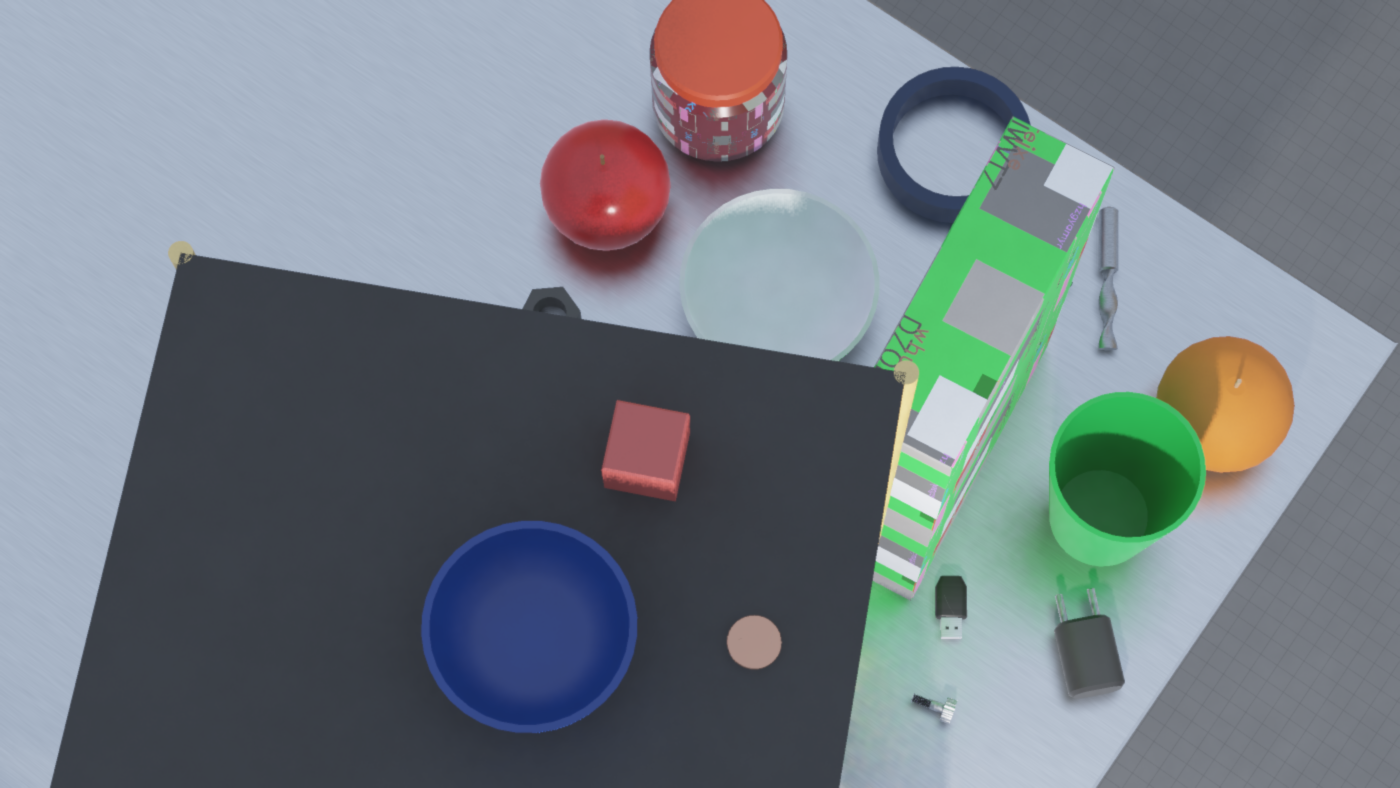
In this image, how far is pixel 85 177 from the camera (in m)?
1.678

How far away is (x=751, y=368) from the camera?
110.3 centimetres

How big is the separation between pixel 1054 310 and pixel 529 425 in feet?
1.597

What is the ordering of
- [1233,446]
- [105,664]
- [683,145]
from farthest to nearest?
[683,145] > [1233,446] > [105,664]

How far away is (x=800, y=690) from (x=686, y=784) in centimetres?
5.7

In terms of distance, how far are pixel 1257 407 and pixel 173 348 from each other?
27.39 inches

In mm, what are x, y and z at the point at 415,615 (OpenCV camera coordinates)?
(-112, 87, 1074)

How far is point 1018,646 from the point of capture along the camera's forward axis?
1.590 m

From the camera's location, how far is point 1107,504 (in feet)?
5.282

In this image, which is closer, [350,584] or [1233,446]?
[350,584]

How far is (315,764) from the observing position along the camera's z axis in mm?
1058

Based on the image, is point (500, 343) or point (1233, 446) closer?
point (500, 343)

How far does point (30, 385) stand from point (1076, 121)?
1.116 meters

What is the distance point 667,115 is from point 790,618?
0.622 m

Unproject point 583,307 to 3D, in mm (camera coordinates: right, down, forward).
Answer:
(-70, -52, 1651)

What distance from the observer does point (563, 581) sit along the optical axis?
107.1 cm

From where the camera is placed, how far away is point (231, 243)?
5.462 ft

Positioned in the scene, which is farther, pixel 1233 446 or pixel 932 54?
pixel 932 54

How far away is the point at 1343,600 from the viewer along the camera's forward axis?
7.598ft

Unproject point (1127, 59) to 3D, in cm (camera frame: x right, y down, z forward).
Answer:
(38.4, -30.1, 246.0)

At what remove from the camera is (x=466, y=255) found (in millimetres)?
1662

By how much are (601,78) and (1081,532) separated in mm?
425

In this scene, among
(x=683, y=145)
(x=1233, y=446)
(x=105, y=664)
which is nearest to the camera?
(x=105, y=664)
